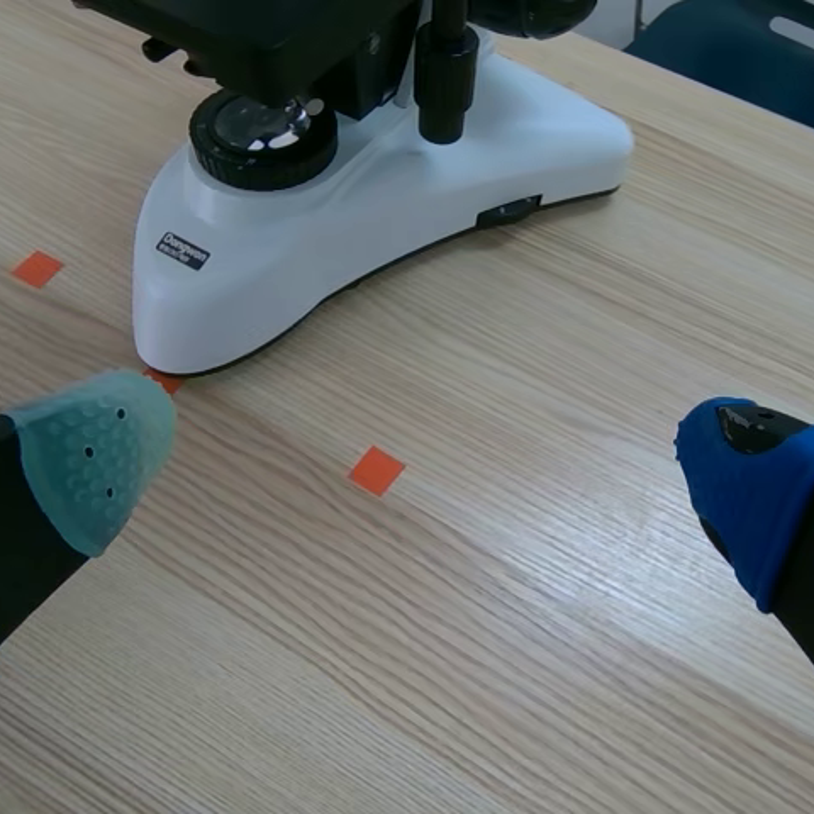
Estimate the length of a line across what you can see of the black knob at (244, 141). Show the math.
Real span ≈ 6.3 cm
Endpoints: (190, 132), (332, 156)
Apparent span = √((332 − 190)² + (156 − 132)²) = 144 px
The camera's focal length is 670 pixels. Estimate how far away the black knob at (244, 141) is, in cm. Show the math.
Depth = focal length × real span ÷ apparent span = 670 × 6.3 ÷ 144 = 29.3 cm
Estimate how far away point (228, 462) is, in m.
0.302
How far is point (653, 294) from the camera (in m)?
0.379
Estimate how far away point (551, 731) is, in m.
0.258
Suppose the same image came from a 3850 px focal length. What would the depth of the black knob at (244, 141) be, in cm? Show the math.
Depth = focal length × real span ÷ apparent span = 3850 × 6.3 ÷ 144 = 168.4 cm
